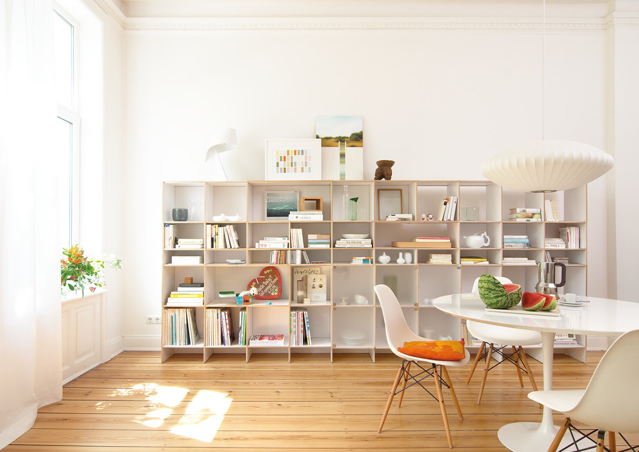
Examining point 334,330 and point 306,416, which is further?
point 334,330

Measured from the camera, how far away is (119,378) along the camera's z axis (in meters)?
3.21

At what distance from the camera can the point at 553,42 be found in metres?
4.04

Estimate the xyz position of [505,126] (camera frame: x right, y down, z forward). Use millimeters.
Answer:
(2060, -1103, 4020)

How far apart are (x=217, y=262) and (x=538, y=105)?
395 centimetres

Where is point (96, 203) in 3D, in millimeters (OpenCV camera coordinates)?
(-2217, -228, 3613)

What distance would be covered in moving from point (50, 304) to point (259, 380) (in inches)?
67.6

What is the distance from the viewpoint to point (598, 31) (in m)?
4.05

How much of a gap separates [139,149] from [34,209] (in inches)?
65.8

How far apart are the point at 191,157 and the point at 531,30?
158 inches

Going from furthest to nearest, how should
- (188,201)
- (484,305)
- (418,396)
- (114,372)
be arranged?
(188,201) → (114,372) → (418,396) → (484,305)

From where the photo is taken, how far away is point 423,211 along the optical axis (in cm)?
401

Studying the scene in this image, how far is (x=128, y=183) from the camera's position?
13.1ft

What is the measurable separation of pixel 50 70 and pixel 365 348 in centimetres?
365

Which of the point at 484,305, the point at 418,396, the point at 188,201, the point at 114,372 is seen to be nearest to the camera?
the point at 484,305

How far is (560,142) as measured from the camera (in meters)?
2.04

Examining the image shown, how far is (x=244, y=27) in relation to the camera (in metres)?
4.02

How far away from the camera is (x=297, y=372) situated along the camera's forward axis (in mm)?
3369

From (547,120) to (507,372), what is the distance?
2711 millimetres

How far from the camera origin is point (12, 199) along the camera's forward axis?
92.4 inches

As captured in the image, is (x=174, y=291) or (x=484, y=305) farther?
(x=174, y=291)

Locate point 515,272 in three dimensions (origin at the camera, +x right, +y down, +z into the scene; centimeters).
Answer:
(212, 51, 393)

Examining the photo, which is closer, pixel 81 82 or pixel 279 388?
pixel 279 388
